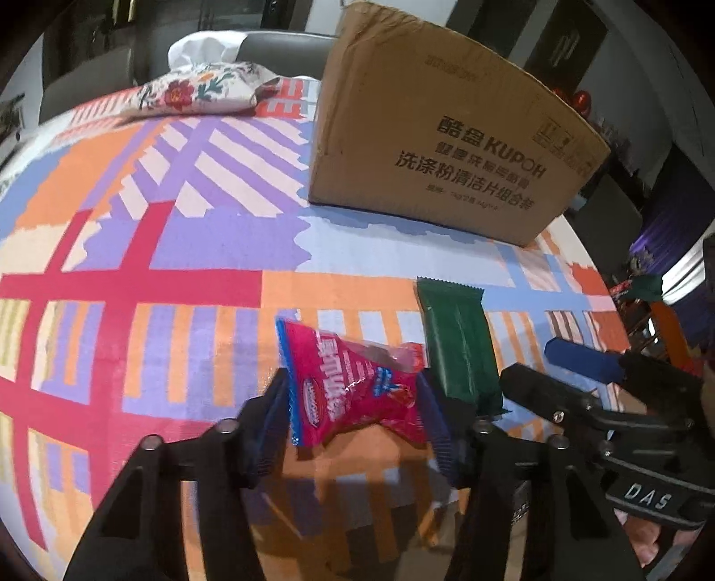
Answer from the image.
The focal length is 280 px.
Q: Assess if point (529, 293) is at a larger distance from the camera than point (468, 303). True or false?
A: true
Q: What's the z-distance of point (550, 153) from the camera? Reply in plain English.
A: Its depth is about 14.7 centimetres.
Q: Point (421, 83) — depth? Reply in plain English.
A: I'd estimate 11.5 centimetres.
